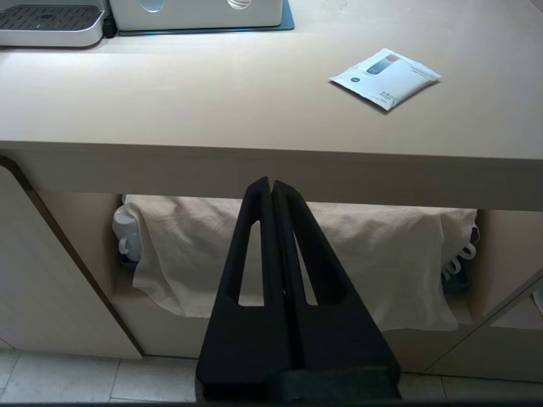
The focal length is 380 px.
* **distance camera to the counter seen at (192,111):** 19.0 in
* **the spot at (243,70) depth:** 21.6 in
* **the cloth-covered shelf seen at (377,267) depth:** 31.5 in
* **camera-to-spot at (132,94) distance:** 19.9 in
